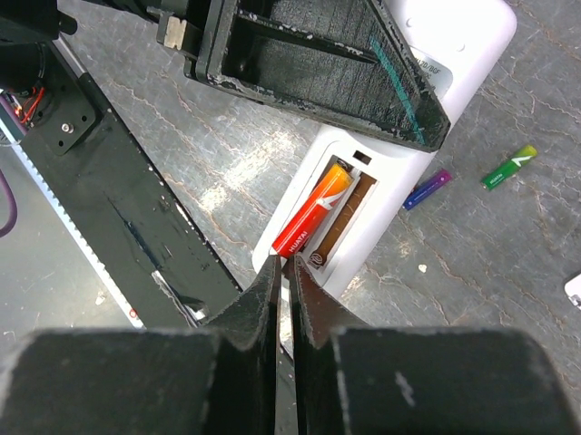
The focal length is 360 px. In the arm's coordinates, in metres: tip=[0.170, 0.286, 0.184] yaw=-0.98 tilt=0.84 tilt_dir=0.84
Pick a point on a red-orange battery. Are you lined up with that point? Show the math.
Red-orange battery: pixel (313, 208)
Going straight down, the gripper lands at: (335, 223)
Error right in the picture ≈ 0.014 m (measured parallel to the ground, though from here the point appears left of the landing spot)
Error up in the picture ≈ 0.022 m
Picture right, in the arm's axes = (cos(yaw), sin(yaw)) = (cos(-0.98), sin(-0.98)) = (0.557, -0.830)
Picture up, in the arm's axes = (-sin(yaw), cos(yaw)) = (0.830, 0.557)
Move = error right × picture right + error up × picture up = 0.014 × (0.557, -0.830) + 0.022 × (0.830, 0.557) = (0.026, 0.001) m
New position = tip + move = (0.170, 0.286) + (0.026, 0.001) = (0.196, 0.287) m
Distance to move = √(0.026² + 0.001²) = 0.026 m
Lined up (within 0.02 m)? 0.026 ≥ 0.02, so no
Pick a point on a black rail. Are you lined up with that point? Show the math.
Black rail: pixel (118, 208)
Going straight down, the gripper lands at: (335, 223)
Error right in the picture ≈ -0.227 m
Error up in the picture ≈ 0.010 m
Picture right, in the arm's axes = (cos(yaw), sin(yaw)) = (cos(-0.98), sin(-0.98)) = (0.557, -0.830)
Picture up, in the arm's axes = (-sin(yaw), cos(yaw)) = (0.830, 0.557)
Move = error right × picture right + error up × picture up = -0.227 × (0.557, -0.830) + 0.010 × (0.830, 0.557) = (-0.118, 0.194) m
New position = tip + move = (0.170, 0.286) + (-0.118, 0.194) = (0.052, 0.480) m
Distance to move = √((-0.118)² + 0.194²) = 0.227 m
Lined up (within 0.02 m)? 0.227 ≥ 0.02, so no
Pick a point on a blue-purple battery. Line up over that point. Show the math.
Blue-purple battery: pixel (427, 188)
Going straight down, the gripper lands at: (335, 223)
Error right in the picture ≈ 0.075 m
Error up in the picture ≈ 0.029 m
Picture right, in the arm's axes = (cos(yaw), sin(yaw)) = (cos(-0.98), sin(-0.98)) = (0.557, -0.830)
Picture up, in the arm's axes = (-sin(yaw), cos(yaw)) = (0.830, 0.557)
Move = error right × picture right + error up × picture up = 0.075 × (0.557, -0.830) + 0.029 × (0.830, 0.557) = (0.066, -0.046) m
New position = tip + move = (0.170, 0.286) + (0.066, -0.046) = (0.236, 0.240) m
Distance to move = √(0.066² + (-0.046)²) = 0.080 m
Lined up already (within 0.02 m)? 0.080 ≥ 0.02, so no
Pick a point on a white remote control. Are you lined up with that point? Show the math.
White remote control: pixel (399, 172)
Going straight down, the gripper lands at: (335, 223)
Error right in the picture ≈ 0.046 m
Error up in the picture ≈ 0.036 m
Picture right, in the arm's axes = (cos(yaw), sin(yaw)) = (cos(-0.98), sin(-0.98)) = (0.557, -0.830)
Picture up, in the arm's axes = (-sin(yaw), cos(yaw)) = (0.830, 0.557)
Move = error right × picture right + error up × picture up = 0.046 × (0.557, -0.830) + 0.036 × (0.830, 0.557) = (0.056, -0.018) m
New position = tip + move = (0.170, 0.286) + (0.056, -0.018) = (0.226, 0.268) m
Distance to move = √(0.056² + (-0.018)²) = 0.059 m
Lined up (within 0.02 m)? 0.059 ≥ 0.02, so no
